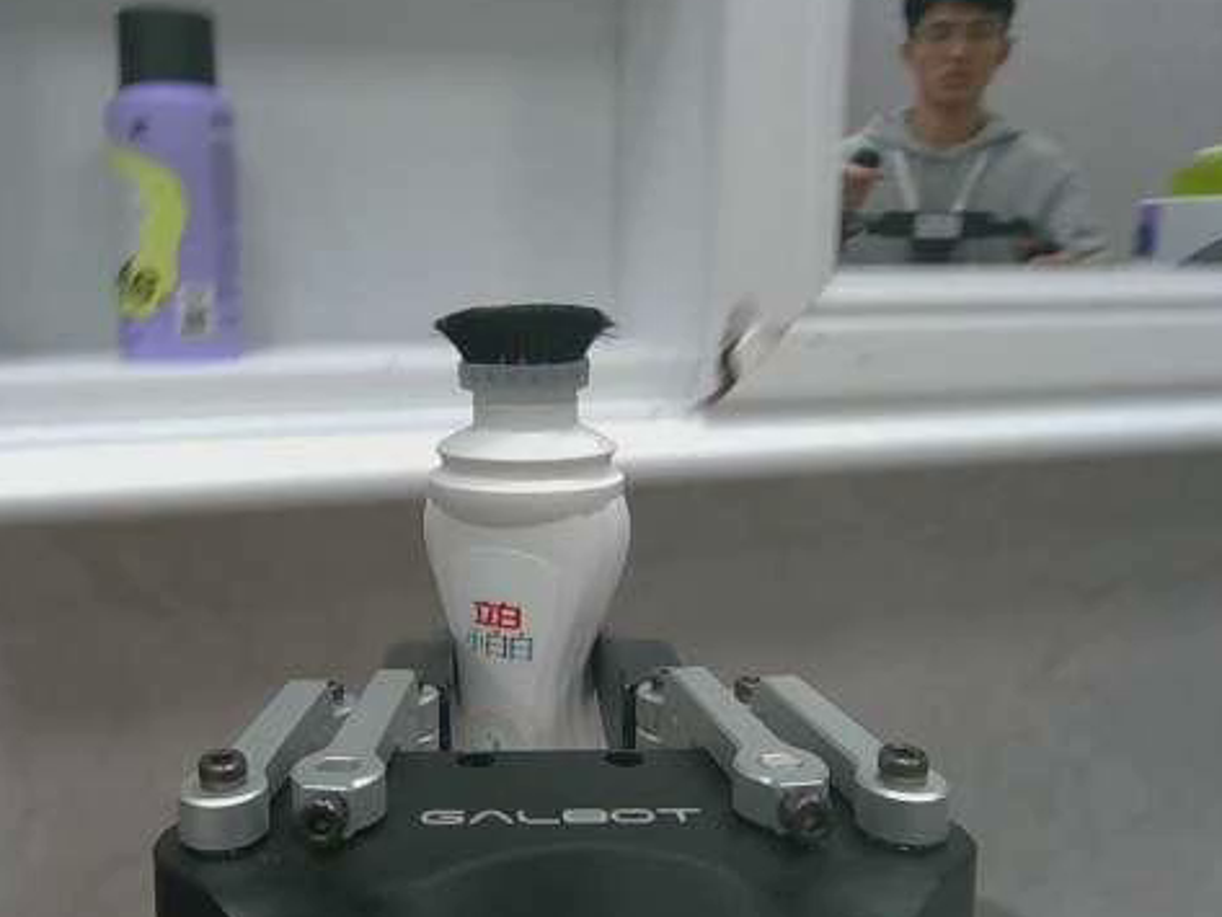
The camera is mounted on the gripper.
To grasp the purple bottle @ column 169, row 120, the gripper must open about 0.036 meters.
